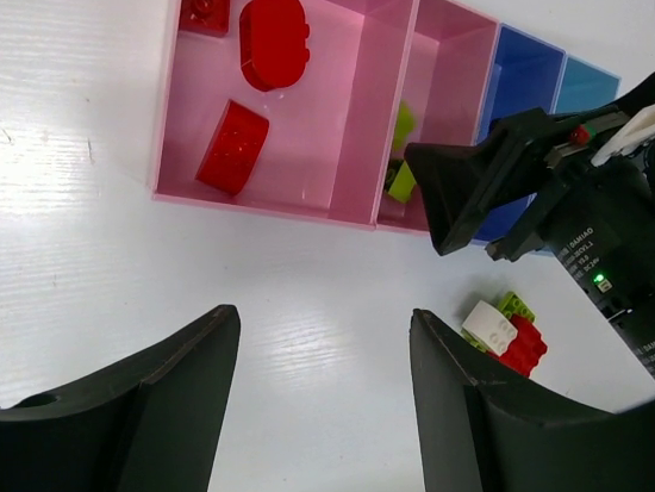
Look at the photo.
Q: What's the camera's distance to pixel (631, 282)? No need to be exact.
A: approx. 0.21 m
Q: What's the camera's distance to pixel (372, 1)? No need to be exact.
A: approx. 0.35 m
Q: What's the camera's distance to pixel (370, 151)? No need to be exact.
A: approx. 0.35 m
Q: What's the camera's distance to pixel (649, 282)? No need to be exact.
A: approx. 0.20 m
